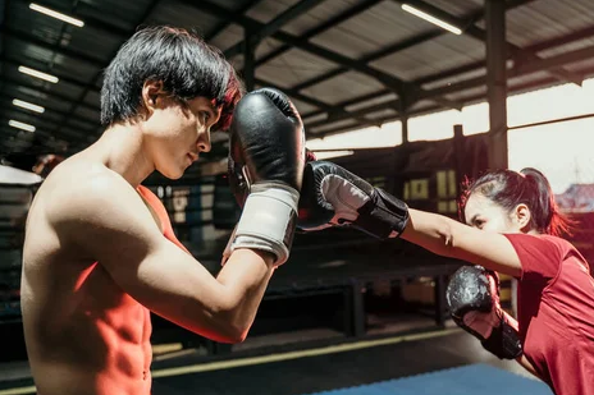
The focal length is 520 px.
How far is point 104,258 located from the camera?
102 cm

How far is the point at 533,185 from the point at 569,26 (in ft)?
28.4

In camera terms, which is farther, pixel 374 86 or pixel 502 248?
pixel 374 86

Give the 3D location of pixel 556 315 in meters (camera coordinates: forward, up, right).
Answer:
(1.54, -0.36, 0.78)

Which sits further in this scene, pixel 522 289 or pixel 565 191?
pixel 565 191

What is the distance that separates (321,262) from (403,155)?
5.80ft

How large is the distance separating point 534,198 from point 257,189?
1.07m

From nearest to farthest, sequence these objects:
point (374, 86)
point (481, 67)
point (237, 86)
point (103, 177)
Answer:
point (103, 177) < point (237, 86) < point (481, 67) < point (374, 86)

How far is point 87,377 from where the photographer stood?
1107 mm

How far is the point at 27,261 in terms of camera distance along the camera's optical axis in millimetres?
1082

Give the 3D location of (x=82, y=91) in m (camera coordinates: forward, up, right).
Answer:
(18.80, 3.80, -7.63)

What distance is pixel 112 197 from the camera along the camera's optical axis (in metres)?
1.00

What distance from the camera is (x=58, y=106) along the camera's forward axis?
21.7 meters

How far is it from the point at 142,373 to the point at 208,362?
3585 millimetres

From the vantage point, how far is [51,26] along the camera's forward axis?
13442 millimetres

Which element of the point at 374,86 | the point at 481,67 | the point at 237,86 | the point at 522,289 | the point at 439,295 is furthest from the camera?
the point at 374,86

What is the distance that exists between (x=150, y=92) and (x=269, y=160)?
304 millimetres

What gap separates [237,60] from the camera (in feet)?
44.1

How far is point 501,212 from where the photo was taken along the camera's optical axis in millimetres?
1704

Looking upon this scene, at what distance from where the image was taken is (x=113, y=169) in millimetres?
1148

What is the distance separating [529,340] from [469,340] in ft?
12.3

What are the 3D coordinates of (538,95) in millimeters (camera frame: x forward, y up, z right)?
(12084, 2452, 5777)

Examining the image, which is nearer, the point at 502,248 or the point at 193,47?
the point at 193,47
